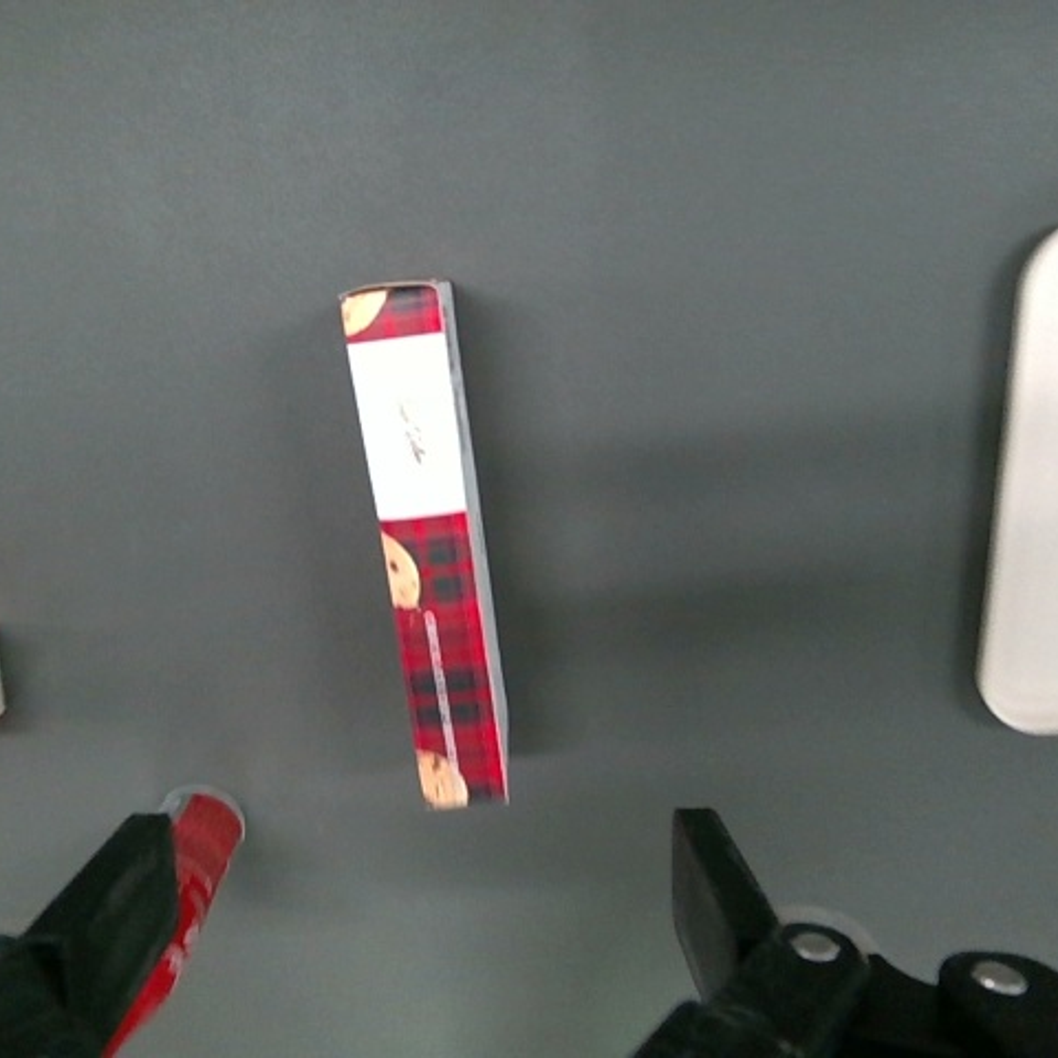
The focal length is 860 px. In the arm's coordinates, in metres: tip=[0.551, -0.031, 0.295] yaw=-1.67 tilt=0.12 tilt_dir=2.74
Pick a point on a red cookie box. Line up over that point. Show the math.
Red cookie box: pixel (428, 554)
Where the gripper would land: (464, 533)
Offset right in the picture ≈ -0.014 m
Offset up in the picture ≈ -0.008 m
Picture right, in the arm's axes = (cos(yaw), sin(yaw)) = (cos(-1.67), sin(-1.67)) = (-0.099, -0.995)
Picture up, in the arm's axes = (-sin(yaw), cos(yaw)) = (0.995, -0.099)
Move = offset right × picture right + offset up × picture up = -0.014 × (-0.099, -0.995) + (-0.008) × (0.995, -0.099) = (-0.007, 0.015) m
Target = tip + move = (0.551, -0.031) + (-0.007, 0.015) = (0.544, -0.016) m
Distance to move = √((-0.007)² + 0.015²) = 0.017 m
Lined up to begin with (within 0.02 m)? 0.017 < 0.02, so yes
